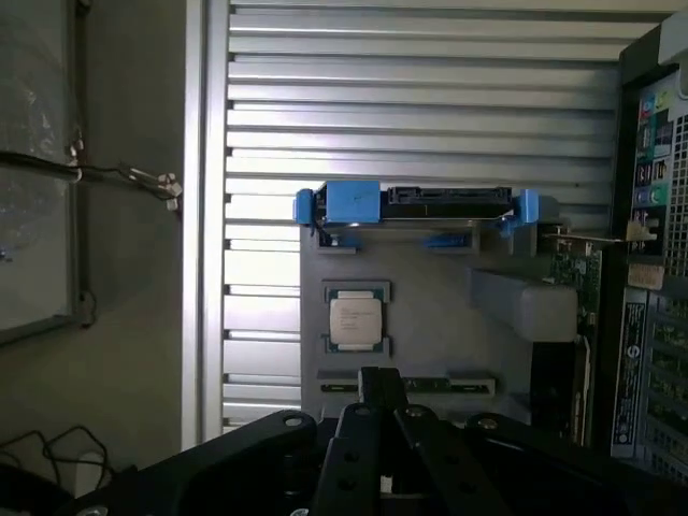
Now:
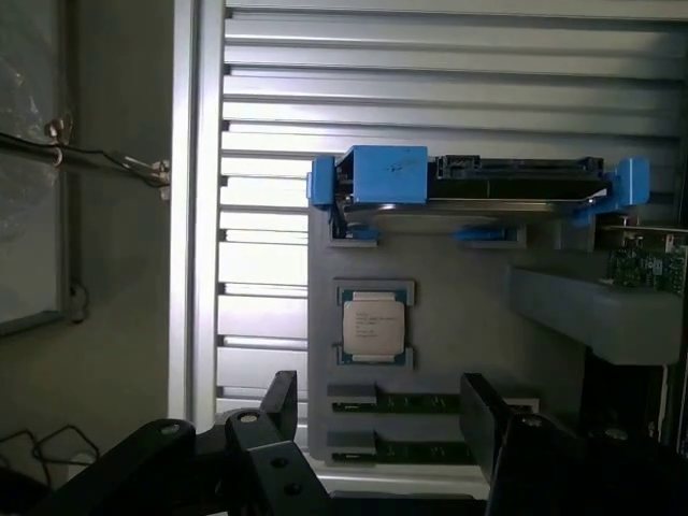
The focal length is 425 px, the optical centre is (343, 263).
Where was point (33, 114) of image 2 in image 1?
[45, 129]
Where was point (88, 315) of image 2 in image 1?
[96, 320]
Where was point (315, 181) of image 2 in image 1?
[298, 206]
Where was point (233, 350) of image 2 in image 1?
[238, 343]
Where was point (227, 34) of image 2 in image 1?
[230, 75]
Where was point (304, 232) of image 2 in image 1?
[297, 241]
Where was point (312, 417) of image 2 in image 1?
[305, 398]
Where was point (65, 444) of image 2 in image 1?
[74, 444]
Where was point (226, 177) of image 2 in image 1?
[230, 195]
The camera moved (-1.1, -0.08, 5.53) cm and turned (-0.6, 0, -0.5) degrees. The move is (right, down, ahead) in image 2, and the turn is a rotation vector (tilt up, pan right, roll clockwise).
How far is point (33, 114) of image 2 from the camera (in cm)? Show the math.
Match in image 1: (45, 129)
Lens distortion: small
Without the rotation = (45, 129) rotated by (0.6, 0, 0.5) degrees = (45, 121)
Disparity in x = 45 - 33 = 12 px
Pixels from centre = 45 - 343 = -298 px
Depth = (focal length * move right - pixels from centre * move ahead) / disparity = (425 * (-1.1) - (-298) * 5.53) / 12 = (-467.5 - (-1647.94)) / 12 = 1180.44 / 12 = 98.4 cm
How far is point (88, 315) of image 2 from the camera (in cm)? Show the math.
Match in image 1: (96, 320)
Lens distortion: small
Without the rotation = (96, 320) rotated by (0.6, 0, 0.5) degrees = (96, 313)
Disparity in x = 96 - 88 = 8 px, too small to triangulate
Estimated depth: about 116.1 cm
